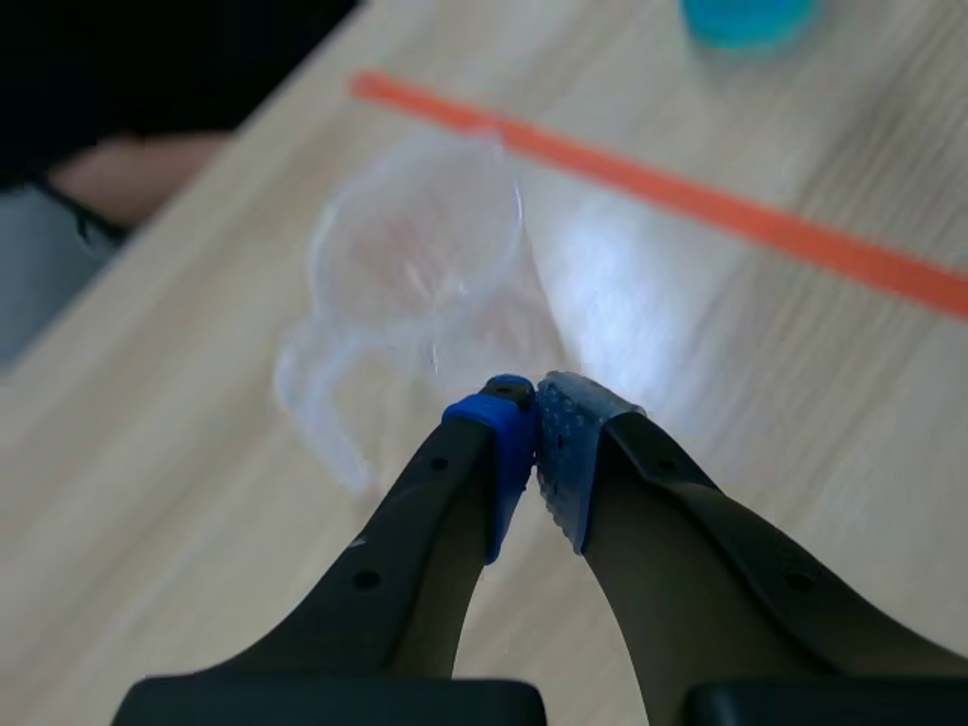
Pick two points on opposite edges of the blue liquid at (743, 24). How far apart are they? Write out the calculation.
Physical span ≈ 6.4 cm
Edge pixels: (687, 24), (805, 24)
Span in the image = 805 − 687 = 118 px
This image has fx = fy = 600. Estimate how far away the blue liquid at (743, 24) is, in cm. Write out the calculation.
Depth = focal length × physical span / span in the image = 600 × 6.4 / 118 = 32.5 cm
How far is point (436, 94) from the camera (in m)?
0.41
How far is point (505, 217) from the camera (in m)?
0.34
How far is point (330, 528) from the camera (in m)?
0.29
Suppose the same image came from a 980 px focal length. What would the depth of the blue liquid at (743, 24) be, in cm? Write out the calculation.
Depth = focal length × physical span / span in the image = 980 × 6.4 / 118 = 53.2 cm
